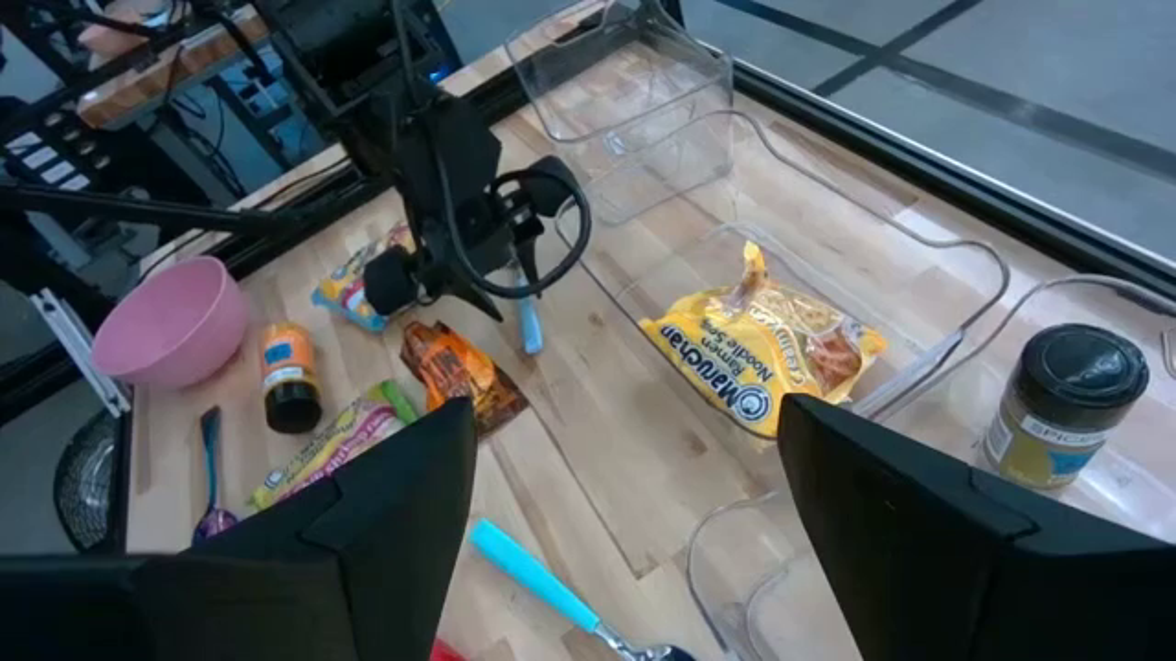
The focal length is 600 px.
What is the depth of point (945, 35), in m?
1.945
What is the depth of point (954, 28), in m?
1.949
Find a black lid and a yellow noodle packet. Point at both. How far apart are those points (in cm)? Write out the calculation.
Black lid: pixel (1085, 366), depth ≈ 25.9 cm
Yellow noodle packet: pixel (761, 342), depth ≈ 38.5 cm
Offset across the image ≈ 10.5 cm
Depth offset = 38.5 − 25.9 = 12.6 cm
Straight-line distance = √(offset across the image² + depth offset²) = √(10.5² + 12.6²) = 16.4 cm
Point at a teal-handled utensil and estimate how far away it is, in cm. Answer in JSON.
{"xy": [491, 540], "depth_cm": 40.1}
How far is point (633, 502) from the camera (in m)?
0.402
